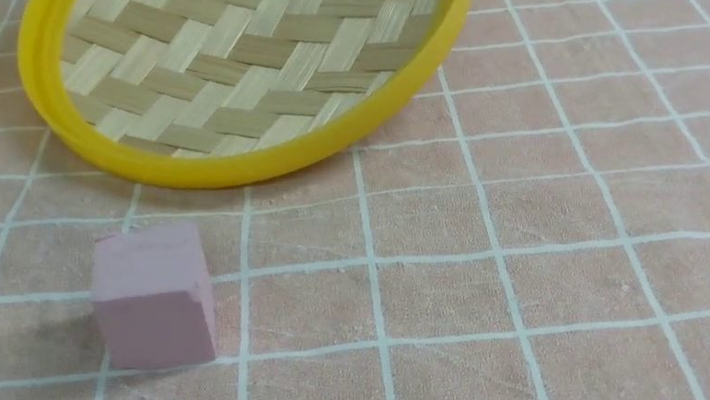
the depth at the lid at pixel 250,41? Roughly is fine. Answer: 42 cm
the depth at pixel 415,185? Roughly is fine. Answer: 35 cm
the depth at pixel 115,175? Roughly is fine. Answer: 37 cm
